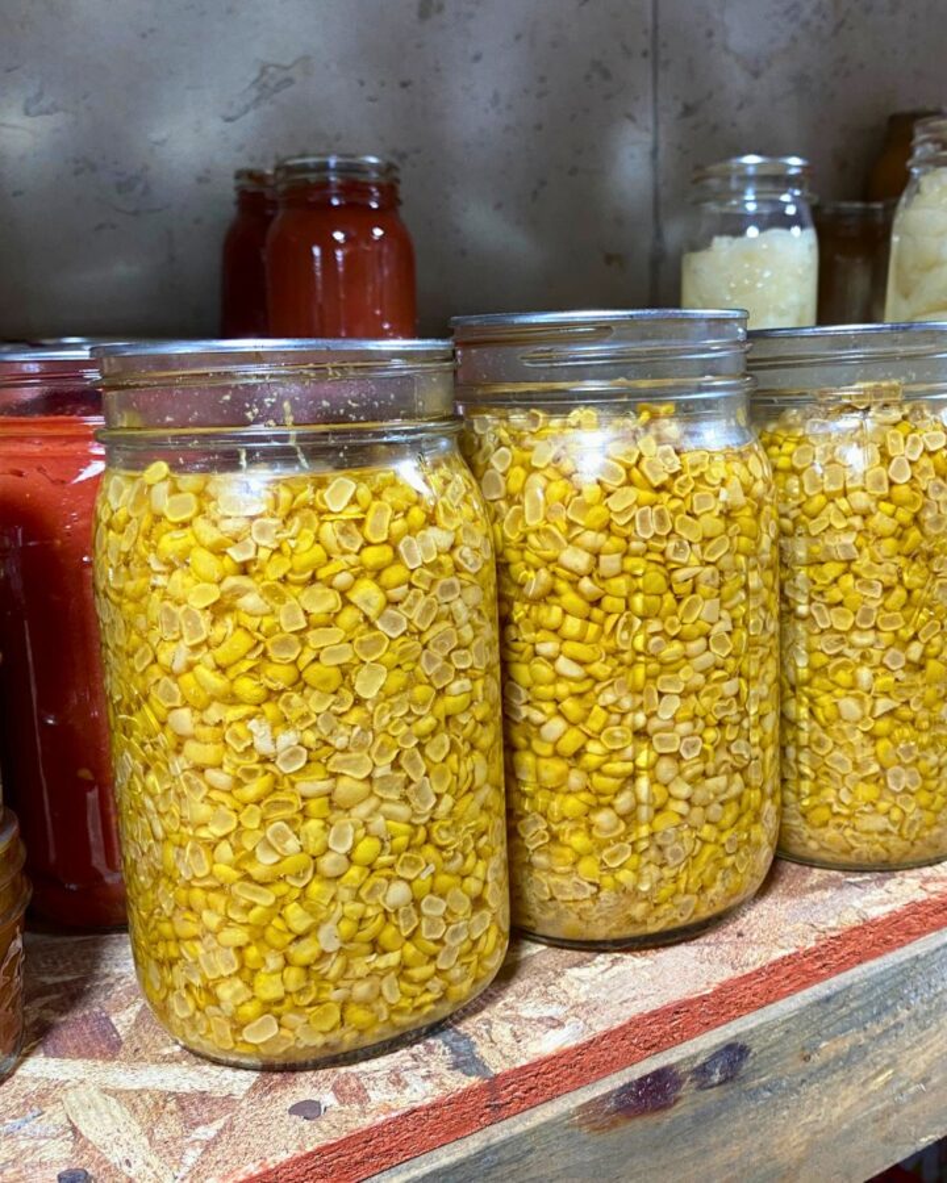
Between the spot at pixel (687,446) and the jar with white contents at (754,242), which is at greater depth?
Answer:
That's the jar with white contents at (754,242).
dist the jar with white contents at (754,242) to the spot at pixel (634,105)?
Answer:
It comes to 253 millimeters.
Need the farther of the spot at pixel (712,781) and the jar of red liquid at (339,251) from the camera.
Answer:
My answer is the jar of red liquid at (339,251).
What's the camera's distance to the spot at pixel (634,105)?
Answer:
It's about 1358 millimeters away.
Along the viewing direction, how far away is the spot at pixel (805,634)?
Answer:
The spot at pixel (805,634) sits about 952 millimeters away.
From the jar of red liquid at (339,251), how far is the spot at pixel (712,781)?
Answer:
About 428 millimeters, straight-line.
